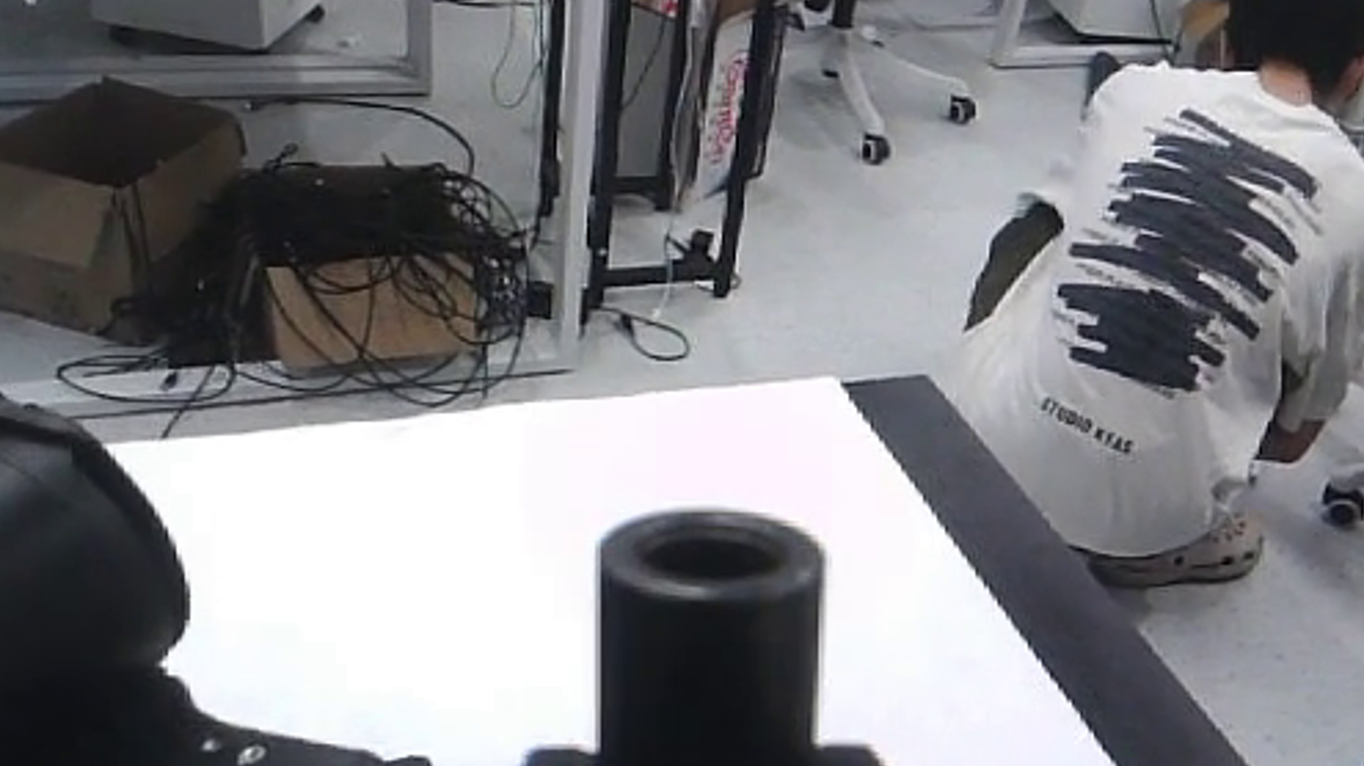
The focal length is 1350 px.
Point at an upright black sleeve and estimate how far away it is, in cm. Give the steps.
Location: (706, 739)
Edges: (600, 741), (815, 749)
Apparent span = sqrt((815 - 600)**2 + (749 - 741)**2) = 215 px
Actual span ~ 1.7 cm
Depth = focal length * actual span / apparent span = 1350 * 1.7 / 215 = 10.7 cm
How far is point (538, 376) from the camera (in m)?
2.15
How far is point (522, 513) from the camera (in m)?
0.79
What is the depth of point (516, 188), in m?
2.68
